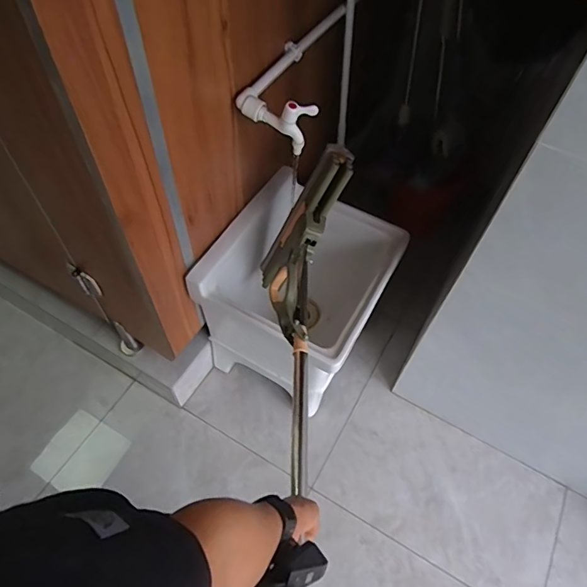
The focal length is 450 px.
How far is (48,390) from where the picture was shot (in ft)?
4.21

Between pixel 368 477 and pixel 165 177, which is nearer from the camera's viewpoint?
pixel 165 177

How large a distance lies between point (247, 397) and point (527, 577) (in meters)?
0.85

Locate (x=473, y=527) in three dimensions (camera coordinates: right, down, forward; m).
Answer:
(0.471, 0.612, 1.188)

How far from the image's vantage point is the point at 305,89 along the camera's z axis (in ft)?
3.48

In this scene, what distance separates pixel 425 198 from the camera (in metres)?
1.49

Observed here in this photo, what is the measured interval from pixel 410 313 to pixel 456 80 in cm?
70.2

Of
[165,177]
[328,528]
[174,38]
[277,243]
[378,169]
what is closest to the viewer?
[174,38]

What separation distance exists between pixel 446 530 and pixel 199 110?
1150 millimetres

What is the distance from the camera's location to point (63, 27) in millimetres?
507

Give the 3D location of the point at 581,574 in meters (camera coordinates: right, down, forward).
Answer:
(0.732, 0.713, 1.154)

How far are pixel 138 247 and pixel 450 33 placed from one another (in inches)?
42.21

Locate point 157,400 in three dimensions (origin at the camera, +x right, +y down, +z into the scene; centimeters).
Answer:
(-39.8, 31.1, 132.4)

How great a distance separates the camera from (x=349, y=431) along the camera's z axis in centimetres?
127.8

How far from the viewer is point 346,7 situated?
1.02 m

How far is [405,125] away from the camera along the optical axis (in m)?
1.45

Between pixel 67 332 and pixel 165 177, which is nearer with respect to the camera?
pixel 165 177

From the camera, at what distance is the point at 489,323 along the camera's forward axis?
99.4cm

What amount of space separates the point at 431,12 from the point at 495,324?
883mm

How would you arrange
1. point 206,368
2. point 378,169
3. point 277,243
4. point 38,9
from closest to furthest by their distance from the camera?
1. point 38,9
2. point 277,243
3. point 206,368
4. point 378,169

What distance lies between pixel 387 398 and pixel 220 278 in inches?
25.64

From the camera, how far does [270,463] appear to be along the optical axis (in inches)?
48.93
